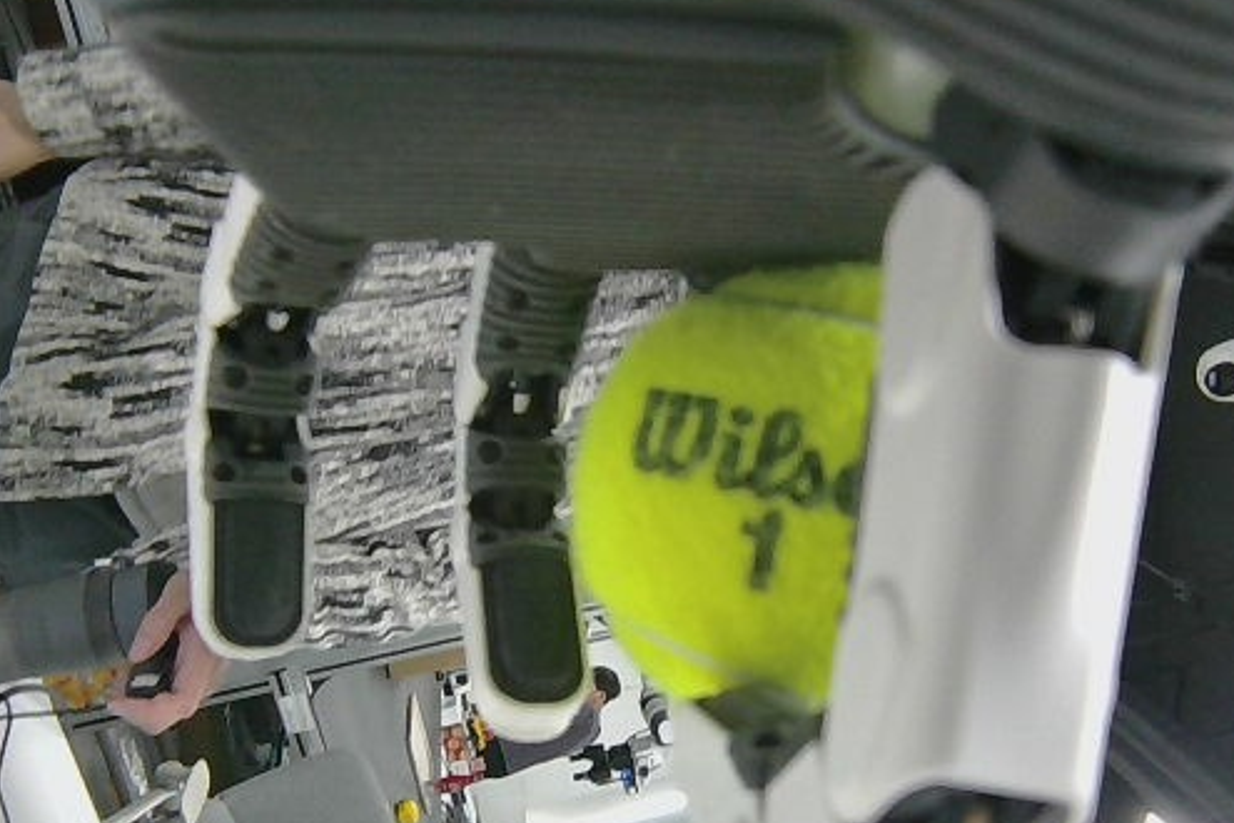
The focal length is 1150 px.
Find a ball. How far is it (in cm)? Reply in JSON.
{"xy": [731, 549], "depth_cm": 10.2}
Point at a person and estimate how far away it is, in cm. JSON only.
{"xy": [73, 312], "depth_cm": 95.5}
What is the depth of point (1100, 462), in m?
0.070
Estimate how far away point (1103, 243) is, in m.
0.066
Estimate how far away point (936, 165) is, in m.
0.072
